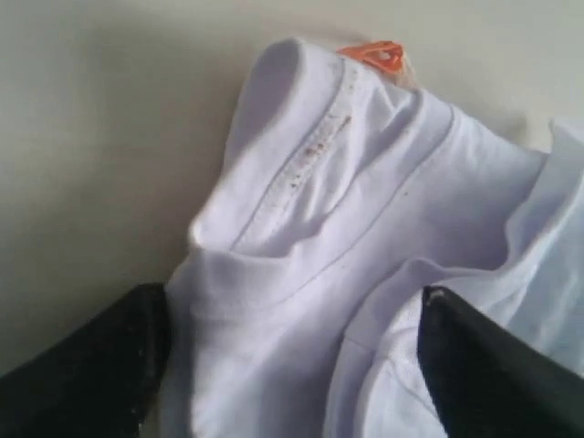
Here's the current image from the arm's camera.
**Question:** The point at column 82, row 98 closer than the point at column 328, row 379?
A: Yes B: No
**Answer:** A

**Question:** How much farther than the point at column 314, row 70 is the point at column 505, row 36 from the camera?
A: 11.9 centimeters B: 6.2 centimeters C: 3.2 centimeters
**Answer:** A

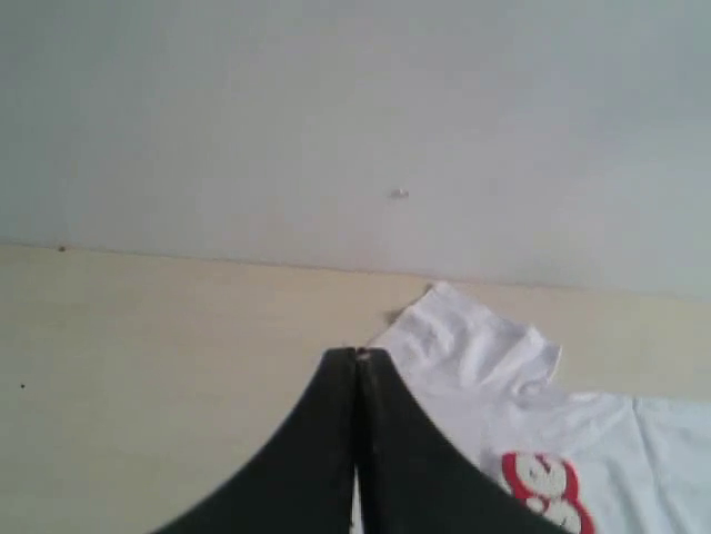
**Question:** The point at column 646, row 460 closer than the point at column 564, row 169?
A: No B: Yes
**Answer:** B

